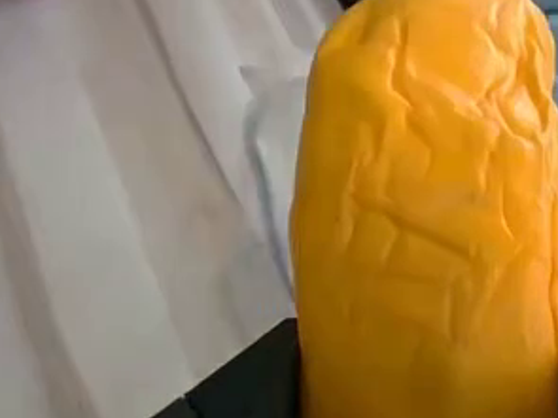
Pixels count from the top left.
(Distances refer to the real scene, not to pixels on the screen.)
Pixel column 473, row 343 from pixel column 547, row 220, distance?
The distance is about 21 millimetres.

What is the true 3D distance from pixel column 86, row 178 to pixel column 483, row 216?
The distance is about 259 millimetres.

What distance separates pixel column 547, row 220 from the camera?
It's roughly 84 millimetres from the lens.

how far away is pixel column 483, row 216 from the camera in this shot
Somewhere near 83 millimetres.

What is the depth value of pixel column 330, row 237?
Approximately 87 millimetres.

